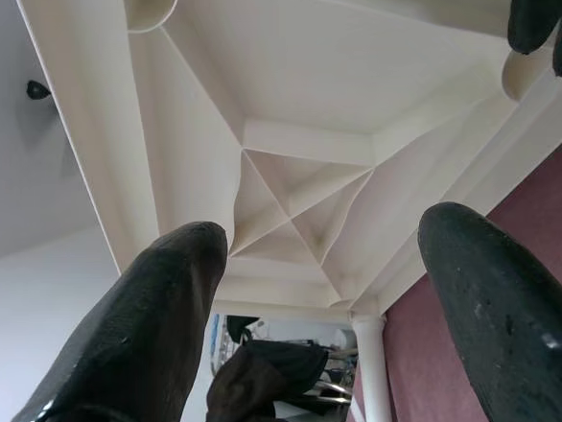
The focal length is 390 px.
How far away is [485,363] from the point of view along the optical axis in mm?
72

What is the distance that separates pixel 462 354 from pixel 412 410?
488 mm

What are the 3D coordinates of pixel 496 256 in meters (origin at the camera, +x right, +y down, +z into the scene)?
(0.039, 0.008, 0.070)

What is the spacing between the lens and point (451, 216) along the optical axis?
0.089 meters

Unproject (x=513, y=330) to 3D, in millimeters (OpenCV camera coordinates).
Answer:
(38, 19, 63)

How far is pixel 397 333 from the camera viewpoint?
1.811 feet

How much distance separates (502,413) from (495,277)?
2.3cm

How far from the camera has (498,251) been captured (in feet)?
0.233

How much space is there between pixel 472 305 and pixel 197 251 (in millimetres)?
55

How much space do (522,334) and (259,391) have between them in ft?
2.923

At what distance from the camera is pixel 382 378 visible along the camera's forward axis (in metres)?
0.541

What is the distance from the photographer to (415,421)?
48.5 cm

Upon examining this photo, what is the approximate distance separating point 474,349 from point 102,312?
6.7cm

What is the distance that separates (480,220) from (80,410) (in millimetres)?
82

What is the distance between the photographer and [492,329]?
2.69 inches

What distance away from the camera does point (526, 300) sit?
0.061m

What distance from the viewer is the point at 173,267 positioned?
0.233 ft

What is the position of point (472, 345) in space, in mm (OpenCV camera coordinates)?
(37, 26, 76)
